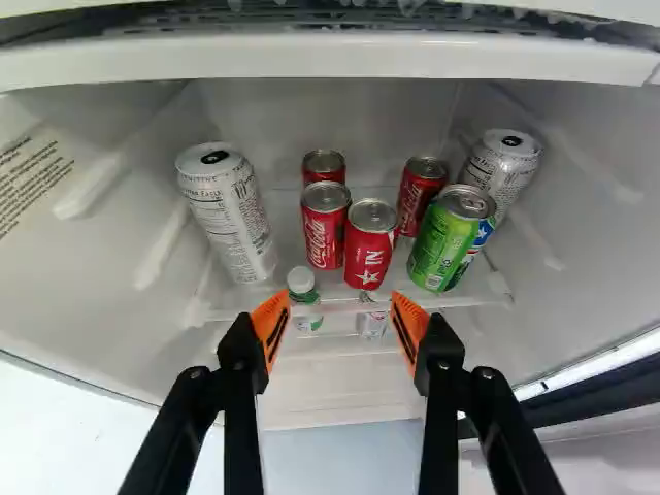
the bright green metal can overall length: 12.5 centimeters.
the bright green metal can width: 5.2 centimeters.
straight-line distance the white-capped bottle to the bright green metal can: 20.5 centimeters.
